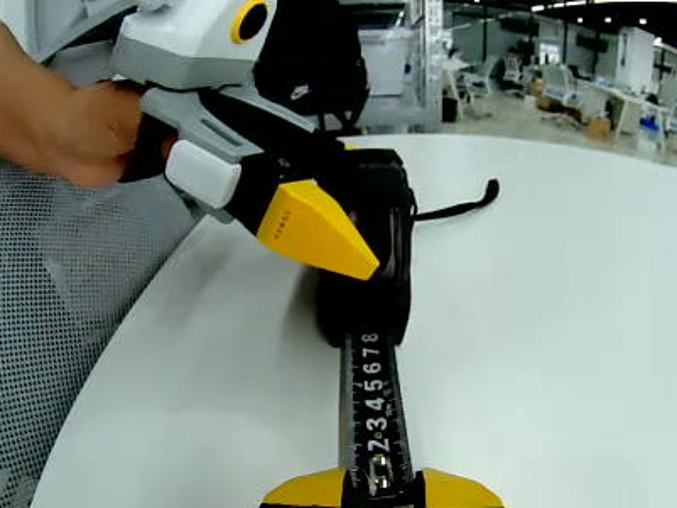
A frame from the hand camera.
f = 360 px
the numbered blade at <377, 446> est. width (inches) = 0.9
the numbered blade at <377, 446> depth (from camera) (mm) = 121
